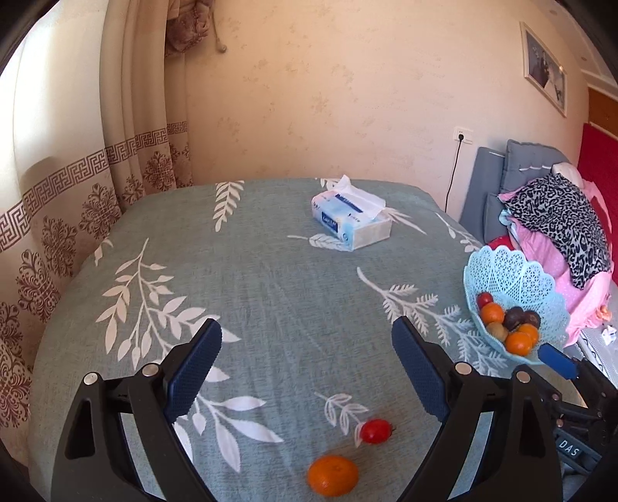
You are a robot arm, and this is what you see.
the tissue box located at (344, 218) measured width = 63 millimeters
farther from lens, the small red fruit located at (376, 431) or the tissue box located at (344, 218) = the tissue box
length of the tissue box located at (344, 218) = 141 millimeters
